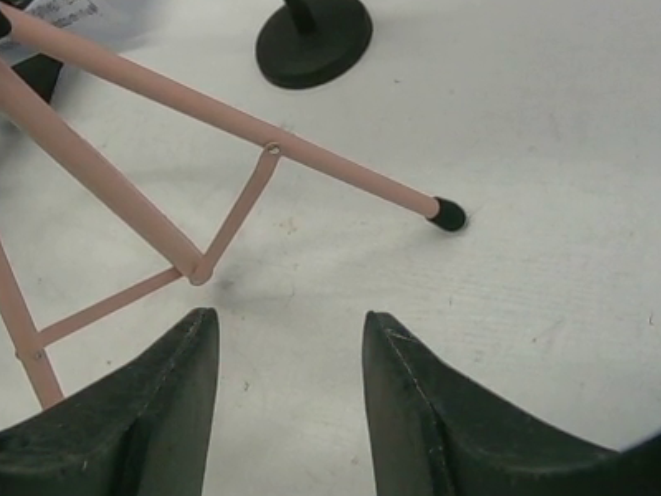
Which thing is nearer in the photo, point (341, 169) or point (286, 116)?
point (341, 169)

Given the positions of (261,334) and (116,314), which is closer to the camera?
(261,334)

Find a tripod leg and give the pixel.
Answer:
(227, 116)

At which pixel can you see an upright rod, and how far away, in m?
[314, 37], 0.571 m

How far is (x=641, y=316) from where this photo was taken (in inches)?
15.11

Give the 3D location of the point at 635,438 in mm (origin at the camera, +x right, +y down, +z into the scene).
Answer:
(163, 102, 355)

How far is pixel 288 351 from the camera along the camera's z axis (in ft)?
1.47

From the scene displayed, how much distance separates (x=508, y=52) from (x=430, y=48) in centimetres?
6.4

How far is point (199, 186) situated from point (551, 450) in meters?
0.51

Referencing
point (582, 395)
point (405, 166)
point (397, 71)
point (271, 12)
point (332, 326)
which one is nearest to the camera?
point (582, 395)

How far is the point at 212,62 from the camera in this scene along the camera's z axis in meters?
0.63

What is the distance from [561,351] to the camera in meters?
0.39

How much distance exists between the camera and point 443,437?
0.255ft

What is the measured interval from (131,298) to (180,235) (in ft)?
0.18

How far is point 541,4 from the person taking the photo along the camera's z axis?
0.52m

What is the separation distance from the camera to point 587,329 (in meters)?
0.39

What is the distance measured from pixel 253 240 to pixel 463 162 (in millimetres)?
168

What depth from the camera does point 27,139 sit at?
66.6cm

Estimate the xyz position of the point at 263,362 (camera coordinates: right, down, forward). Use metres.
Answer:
(-0.047, 0.079, 0.451)
